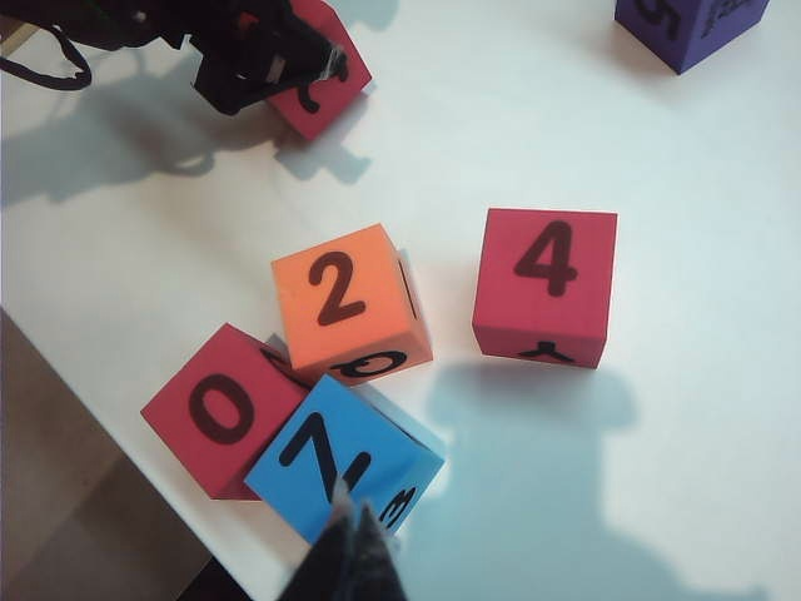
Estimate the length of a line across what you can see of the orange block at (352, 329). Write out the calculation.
Actual span ≈ 6.4 cm
Endpoints: (324, 243), (369, 378)
Span in pixels = sqrt((369 - 324)^2 + (378 - 243)^2) = 142 px
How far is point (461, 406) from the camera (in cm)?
25.7
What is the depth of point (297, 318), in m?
0.23
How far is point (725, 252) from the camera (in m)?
0.25
